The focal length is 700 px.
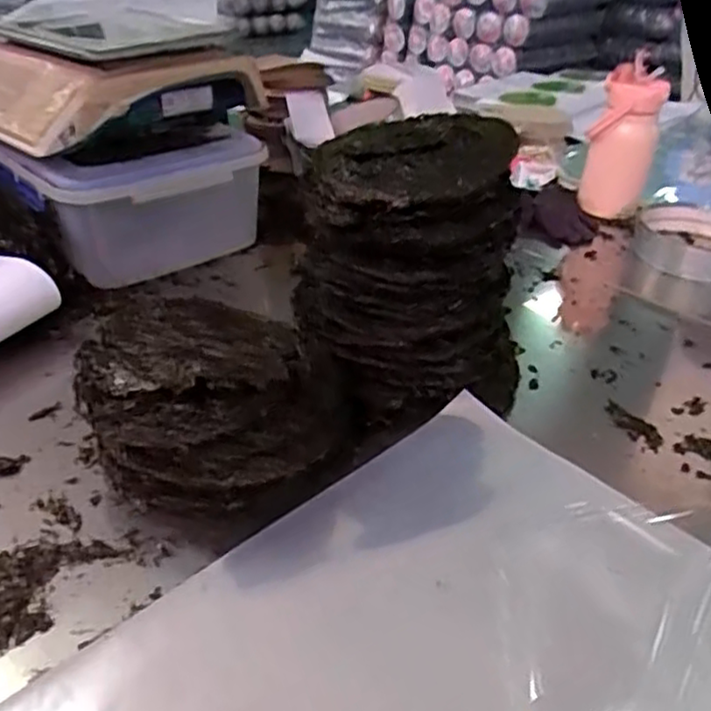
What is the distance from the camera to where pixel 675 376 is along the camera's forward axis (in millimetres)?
772

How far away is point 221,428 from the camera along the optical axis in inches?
21.53

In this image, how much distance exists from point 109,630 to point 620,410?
521mm

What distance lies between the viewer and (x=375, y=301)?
2.156 feet

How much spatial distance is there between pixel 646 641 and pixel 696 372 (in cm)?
38.2

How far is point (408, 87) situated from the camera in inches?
47.33

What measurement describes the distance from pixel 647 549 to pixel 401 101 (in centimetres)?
90.3

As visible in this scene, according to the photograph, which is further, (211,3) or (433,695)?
(211,3)

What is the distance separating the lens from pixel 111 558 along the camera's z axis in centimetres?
54.0

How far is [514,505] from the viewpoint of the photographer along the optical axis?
1.949ft

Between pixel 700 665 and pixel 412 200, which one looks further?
pixel 412 200

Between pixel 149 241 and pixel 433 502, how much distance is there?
54.1cm

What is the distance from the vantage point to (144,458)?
541 millimetres

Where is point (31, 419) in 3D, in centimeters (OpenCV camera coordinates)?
(-31.7, 6.3, 68.0)

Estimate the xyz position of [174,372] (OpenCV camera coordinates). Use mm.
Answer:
(-150, 14, 578)

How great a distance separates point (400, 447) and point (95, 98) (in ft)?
1.698

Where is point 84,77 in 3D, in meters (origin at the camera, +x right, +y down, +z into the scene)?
(-0.308, -0.315, 0.790)

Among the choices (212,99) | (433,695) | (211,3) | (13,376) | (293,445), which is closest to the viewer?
(433,695)

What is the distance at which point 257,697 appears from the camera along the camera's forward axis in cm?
45.4

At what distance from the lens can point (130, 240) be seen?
2.994 feet

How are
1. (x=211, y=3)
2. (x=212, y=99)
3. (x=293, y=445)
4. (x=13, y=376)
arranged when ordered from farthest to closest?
(x=211, y=3)
(x=212, y=99)
(x=13, y=376)
(x=293, y=445)

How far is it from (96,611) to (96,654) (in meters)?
0.036

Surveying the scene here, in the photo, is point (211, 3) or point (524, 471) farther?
point (211, 3)
